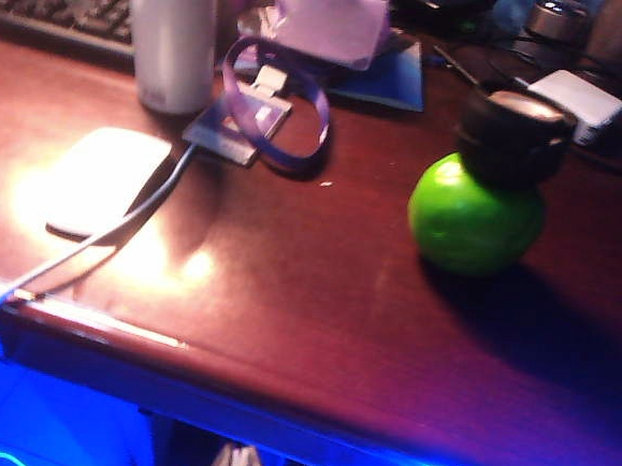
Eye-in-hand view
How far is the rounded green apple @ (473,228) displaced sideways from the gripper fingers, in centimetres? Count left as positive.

-11.8

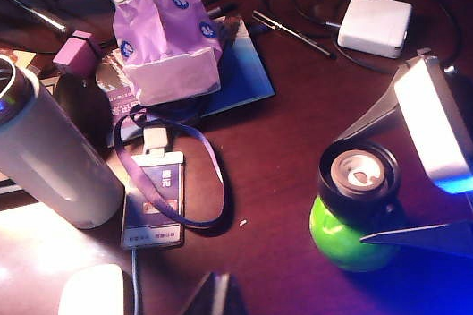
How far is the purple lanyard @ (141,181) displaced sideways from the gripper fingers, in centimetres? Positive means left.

12.0

